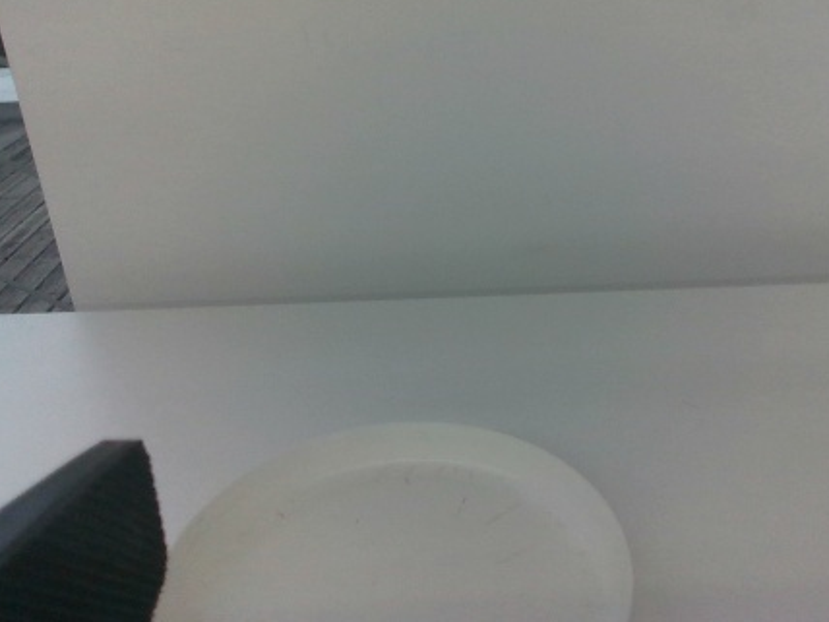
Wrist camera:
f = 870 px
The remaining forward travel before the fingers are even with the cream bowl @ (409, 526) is 21.7 cm.
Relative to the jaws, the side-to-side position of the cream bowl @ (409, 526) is 2.9 cm to the left.
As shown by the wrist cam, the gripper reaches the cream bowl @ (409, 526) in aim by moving down.
